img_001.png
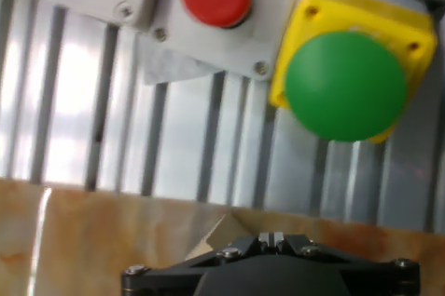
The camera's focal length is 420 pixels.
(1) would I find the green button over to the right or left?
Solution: Right.
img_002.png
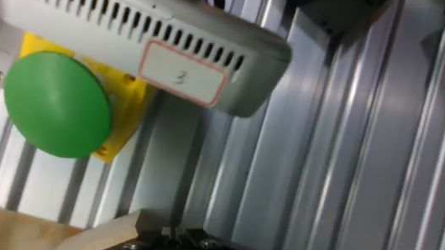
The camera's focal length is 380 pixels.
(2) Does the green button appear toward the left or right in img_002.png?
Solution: Left.
